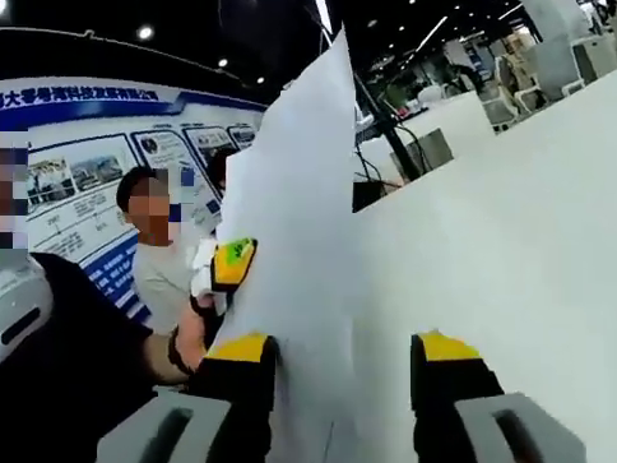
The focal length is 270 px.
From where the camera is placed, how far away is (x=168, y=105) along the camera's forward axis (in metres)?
2.425

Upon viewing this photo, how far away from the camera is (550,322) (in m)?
0.096

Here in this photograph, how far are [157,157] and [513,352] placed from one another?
2.501m

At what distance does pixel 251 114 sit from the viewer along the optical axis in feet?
14.972

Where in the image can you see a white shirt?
[161,277]

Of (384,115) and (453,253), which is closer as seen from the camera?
(453,253)

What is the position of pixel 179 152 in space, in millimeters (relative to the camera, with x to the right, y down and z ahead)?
(-1281, -742, 2332)

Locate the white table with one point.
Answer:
(597, 264)

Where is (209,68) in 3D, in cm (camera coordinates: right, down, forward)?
(-153.3, -234.3, 324.1)

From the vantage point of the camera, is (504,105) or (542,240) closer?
(542,240)

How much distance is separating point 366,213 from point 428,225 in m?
0.185

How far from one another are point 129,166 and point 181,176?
593mm

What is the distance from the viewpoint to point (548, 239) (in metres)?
0.143

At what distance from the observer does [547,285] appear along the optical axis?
117 mm

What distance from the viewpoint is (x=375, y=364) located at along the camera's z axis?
0.166 metres

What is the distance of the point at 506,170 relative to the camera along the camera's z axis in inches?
10.71

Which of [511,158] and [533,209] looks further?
[511,158]

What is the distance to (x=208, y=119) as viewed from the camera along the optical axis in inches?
122.12

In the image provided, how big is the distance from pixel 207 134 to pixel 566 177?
10.899ft
